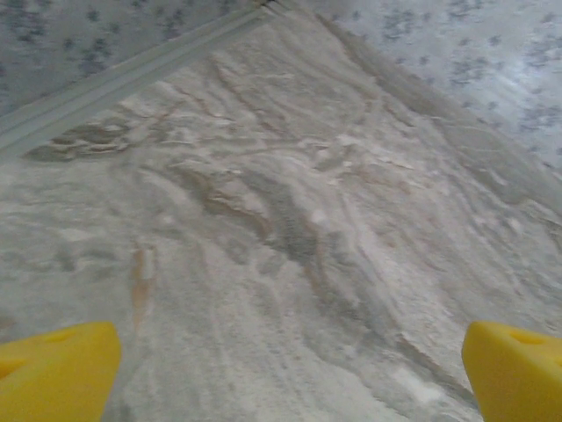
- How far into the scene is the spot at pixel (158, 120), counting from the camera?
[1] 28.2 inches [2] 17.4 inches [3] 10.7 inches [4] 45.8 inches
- 3
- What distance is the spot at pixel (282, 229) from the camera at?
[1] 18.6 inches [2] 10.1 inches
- 2
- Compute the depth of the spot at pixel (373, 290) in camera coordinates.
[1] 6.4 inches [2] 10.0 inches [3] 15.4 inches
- 2
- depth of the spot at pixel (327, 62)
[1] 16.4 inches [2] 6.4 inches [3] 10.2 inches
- 1
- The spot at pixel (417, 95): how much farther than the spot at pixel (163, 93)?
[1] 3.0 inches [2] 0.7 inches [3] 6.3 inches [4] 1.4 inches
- 3
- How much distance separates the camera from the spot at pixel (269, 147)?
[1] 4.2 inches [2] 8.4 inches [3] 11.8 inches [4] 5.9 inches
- 3
